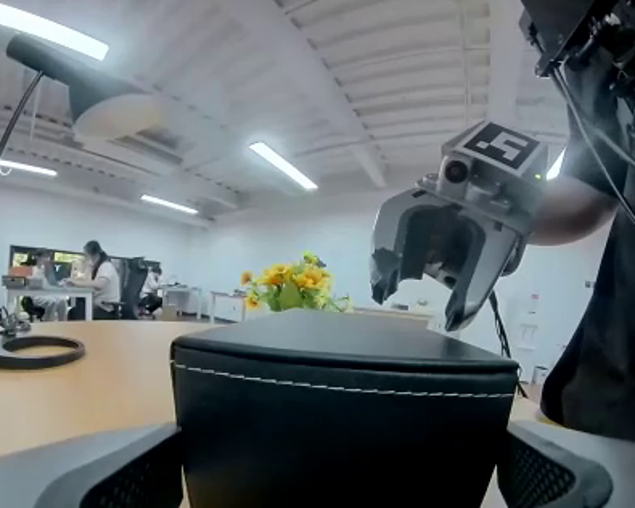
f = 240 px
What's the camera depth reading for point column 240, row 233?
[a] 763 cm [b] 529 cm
[b] 529 cm
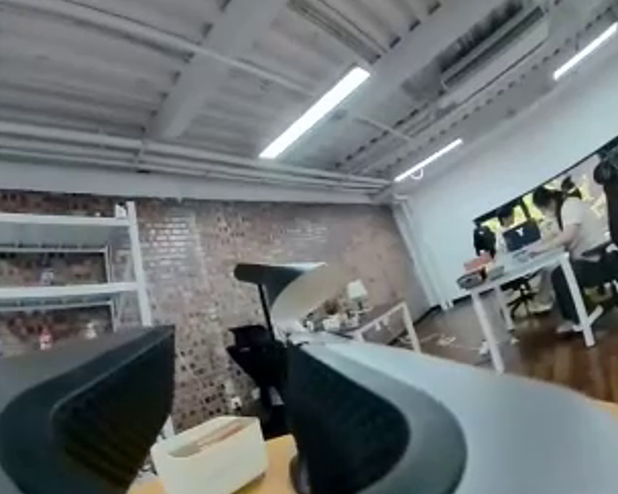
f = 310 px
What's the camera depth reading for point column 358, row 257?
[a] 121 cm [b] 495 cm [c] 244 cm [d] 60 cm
[b] 495 cm
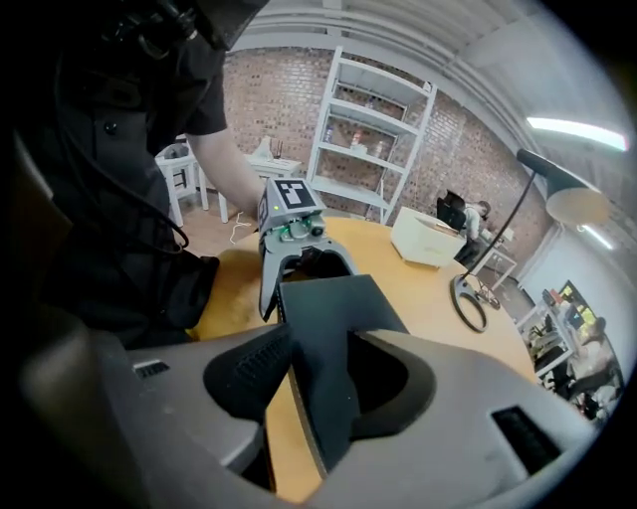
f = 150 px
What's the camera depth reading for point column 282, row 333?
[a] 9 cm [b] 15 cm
[a] 9 cm
